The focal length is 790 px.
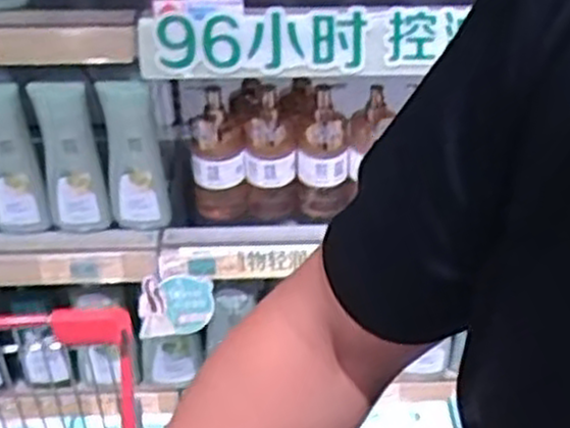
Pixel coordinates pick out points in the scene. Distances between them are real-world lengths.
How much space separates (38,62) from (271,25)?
0.299m

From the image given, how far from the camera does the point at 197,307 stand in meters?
1.095

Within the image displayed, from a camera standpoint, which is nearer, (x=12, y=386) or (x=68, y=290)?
(x=68, y=290)

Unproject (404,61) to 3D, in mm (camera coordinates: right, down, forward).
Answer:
(154, -196, 1026)

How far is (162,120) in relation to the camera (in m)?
1.362

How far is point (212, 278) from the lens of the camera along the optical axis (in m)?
1.106

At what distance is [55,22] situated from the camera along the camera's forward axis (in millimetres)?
1016

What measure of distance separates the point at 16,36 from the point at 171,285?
37.0cm

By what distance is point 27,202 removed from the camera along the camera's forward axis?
1.116 meters

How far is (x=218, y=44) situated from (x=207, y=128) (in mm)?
137

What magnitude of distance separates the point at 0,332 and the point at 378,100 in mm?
575

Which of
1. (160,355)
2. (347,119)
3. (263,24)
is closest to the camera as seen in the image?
(263,24)

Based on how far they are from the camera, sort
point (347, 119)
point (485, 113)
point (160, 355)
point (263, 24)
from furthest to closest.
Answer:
point (160, 355)
point (347, 119)
point (263, 24)
point (485, 113)

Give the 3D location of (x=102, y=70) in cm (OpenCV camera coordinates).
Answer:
(-23.6, -18.5, 105.1)

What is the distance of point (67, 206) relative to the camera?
1.126 m

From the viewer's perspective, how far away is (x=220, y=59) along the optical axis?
3.308ft

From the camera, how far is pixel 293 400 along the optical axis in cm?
41.6

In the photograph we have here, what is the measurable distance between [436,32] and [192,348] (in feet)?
1.975

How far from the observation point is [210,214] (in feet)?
3.970

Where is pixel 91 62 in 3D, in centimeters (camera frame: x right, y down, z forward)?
(-24.9, -19.3, 104.4)

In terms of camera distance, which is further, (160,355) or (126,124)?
(160,355)

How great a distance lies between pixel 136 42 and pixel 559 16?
843 millimetres
